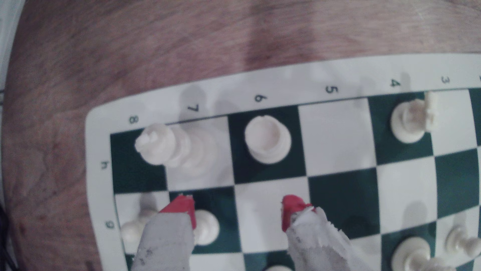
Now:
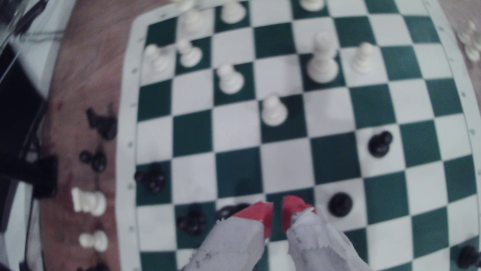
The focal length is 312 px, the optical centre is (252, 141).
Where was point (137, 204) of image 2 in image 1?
out of view
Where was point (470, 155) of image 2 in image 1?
out of view
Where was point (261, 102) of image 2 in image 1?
out of view
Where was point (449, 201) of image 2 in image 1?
out of view
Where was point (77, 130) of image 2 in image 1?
out of view
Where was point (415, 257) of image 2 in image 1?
out of view
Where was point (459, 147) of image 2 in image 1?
out of view
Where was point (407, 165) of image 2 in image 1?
out of view
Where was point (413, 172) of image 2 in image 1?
out of view
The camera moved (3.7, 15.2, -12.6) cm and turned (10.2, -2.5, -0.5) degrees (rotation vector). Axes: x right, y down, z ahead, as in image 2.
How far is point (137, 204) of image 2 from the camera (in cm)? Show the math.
Same point in image 1: out of view, so can't triangulate
Depth by eye ≈ 24.6 cm
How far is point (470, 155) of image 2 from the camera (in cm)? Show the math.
Same point in image 1: out of view, so can't triangulate
Depth by eye ≈ 20.4 cm
